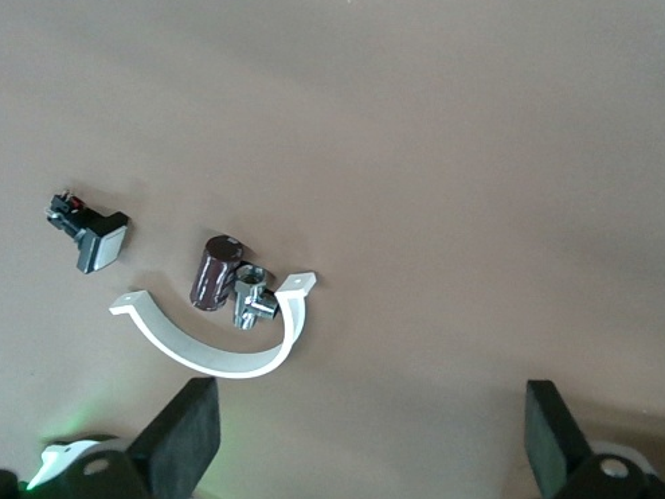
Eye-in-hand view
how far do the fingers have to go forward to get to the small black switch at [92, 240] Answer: For the fingertips to be even with the small black switch at [92, 240], the arm must advance 9.8 inches.
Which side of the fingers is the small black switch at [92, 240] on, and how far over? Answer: The TCP must translate sideways to align with the small black switch at [92, 240], by 9.4 inches left.
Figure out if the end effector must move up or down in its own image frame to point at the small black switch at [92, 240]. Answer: In image space, the end effector points at the small black switch at [92, 240] after moving up.
